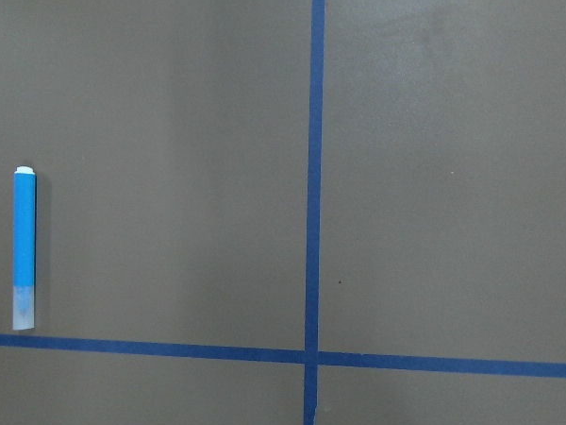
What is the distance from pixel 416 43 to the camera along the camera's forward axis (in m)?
0.331

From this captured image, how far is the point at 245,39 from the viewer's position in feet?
1.146

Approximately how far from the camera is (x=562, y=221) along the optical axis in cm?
31.0

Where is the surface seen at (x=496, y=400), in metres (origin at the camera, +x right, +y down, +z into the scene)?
(0.152, 0.134, 0.310)

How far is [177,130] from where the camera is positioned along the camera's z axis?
35.3cm

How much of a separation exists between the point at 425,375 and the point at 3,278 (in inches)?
13.89

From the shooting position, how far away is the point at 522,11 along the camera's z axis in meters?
0.322

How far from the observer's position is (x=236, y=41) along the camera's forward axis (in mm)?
350

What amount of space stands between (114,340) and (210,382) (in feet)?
0.283

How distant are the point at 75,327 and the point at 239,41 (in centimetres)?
26.9

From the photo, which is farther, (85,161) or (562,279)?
(85,161)

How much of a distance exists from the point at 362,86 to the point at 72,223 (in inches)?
10.28

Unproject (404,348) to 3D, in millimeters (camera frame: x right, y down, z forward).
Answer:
(89, 100, 321)

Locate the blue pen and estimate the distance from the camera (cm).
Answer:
(25,250), 35.5 cm

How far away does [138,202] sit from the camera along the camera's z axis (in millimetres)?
355

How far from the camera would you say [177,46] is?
1.172ft

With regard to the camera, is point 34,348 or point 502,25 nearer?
point 502,25

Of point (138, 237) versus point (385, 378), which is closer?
point (385, 378)
